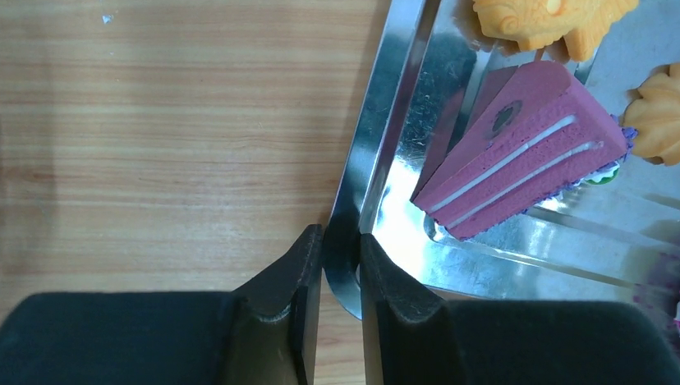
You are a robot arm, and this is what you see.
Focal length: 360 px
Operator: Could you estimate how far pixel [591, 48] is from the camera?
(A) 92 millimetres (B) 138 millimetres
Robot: B
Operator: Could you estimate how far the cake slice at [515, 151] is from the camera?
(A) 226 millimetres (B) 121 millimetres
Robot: B
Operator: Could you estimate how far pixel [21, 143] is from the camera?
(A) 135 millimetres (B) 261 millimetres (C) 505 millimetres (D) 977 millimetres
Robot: A
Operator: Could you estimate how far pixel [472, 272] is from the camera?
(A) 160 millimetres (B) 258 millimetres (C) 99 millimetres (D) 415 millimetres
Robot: A
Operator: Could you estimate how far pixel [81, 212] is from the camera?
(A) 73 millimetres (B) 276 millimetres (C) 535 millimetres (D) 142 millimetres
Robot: D
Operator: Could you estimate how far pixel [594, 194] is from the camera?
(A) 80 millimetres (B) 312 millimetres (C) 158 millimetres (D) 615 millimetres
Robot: C
